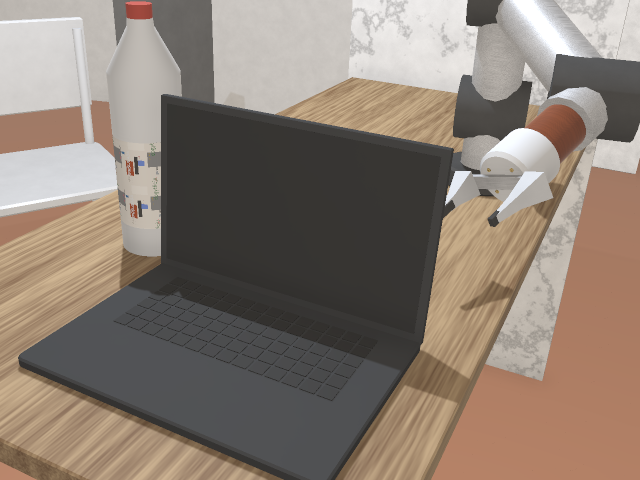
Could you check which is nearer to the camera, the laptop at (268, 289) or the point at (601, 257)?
the laptop at (268, 289)

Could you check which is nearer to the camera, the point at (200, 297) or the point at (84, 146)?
the point at (200, 297)

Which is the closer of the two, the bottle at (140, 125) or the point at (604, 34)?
the bottle at (140, 125)

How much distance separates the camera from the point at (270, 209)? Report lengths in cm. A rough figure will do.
76 centimetres

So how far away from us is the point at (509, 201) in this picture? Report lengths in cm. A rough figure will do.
75 centimetres

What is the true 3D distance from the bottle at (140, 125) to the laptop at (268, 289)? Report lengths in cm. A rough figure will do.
25 centimetres

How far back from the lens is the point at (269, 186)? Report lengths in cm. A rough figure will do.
76 centimetres

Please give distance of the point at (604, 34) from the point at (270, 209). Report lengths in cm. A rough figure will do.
112 centimetres

